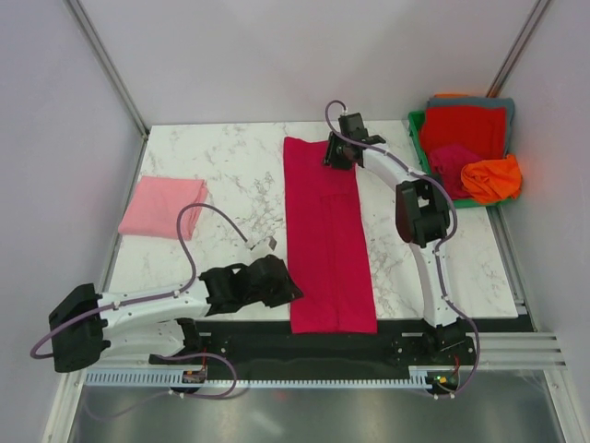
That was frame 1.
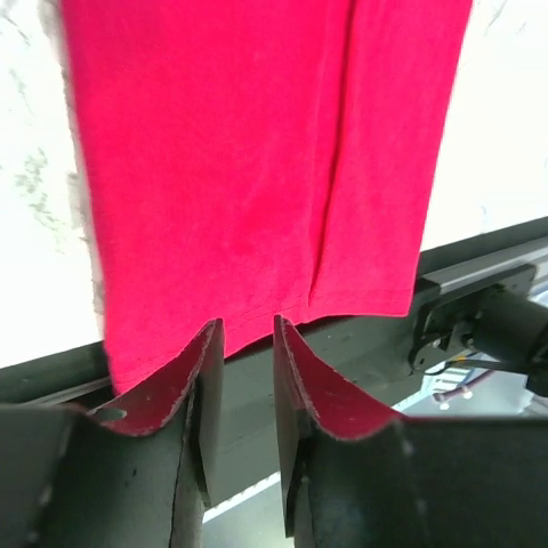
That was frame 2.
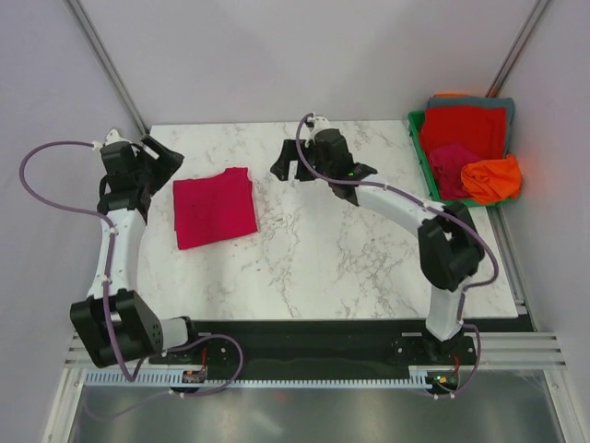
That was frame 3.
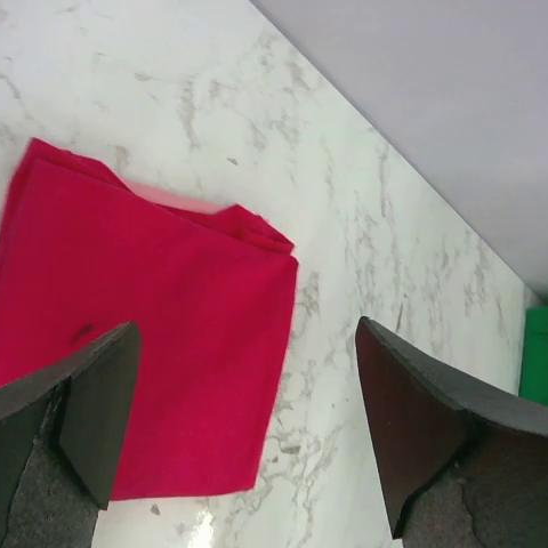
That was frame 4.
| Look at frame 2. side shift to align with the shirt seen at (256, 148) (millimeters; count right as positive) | 4 |
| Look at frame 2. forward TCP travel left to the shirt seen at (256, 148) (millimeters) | 97 |
